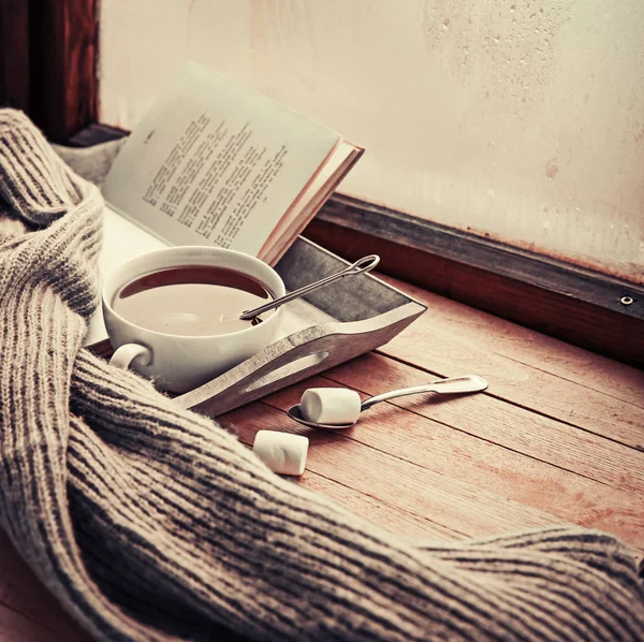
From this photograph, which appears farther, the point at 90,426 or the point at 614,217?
the point at 614,217

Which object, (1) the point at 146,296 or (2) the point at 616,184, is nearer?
(1) the point at 146,296

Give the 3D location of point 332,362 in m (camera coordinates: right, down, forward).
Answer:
(0.01, 0.04, 0.70)

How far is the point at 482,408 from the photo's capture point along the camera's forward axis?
69 centimetres

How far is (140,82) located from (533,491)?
2.89ft

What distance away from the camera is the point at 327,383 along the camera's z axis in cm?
71

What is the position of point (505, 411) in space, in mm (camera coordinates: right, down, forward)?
(171, 85, 689)

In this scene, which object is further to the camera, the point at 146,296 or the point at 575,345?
the point at 575,345

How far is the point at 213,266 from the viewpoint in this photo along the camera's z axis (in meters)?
0.70

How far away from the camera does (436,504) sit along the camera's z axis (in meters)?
0.57

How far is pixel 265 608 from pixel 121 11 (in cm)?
99

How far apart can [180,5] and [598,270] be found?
69cm

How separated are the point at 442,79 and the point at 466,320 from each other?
0.96 feet

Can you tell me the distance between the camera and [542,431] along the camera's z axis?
2.19 ft

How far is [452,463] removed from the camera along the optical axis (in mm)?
619

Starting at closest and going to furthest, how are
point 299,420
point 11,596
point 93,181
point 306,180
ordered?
1. point 11,596
2. point 299,420
3. point 306,180
4. point 93,181

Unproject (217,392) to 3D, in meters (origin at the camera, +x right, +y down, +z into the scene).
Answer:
(-0.09, 0.06, 0.60)

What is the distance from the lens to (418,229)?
0.93 m

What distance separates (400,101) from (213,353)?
19.0 inches

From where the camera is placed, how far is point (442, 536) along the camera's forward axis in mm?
542

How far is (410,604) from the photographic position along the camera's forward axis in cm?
41

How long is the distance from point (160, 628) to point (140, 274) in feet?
1.15

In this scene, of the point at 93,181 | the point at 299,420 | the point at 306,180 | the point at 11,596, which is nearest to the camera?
the point at 11,596
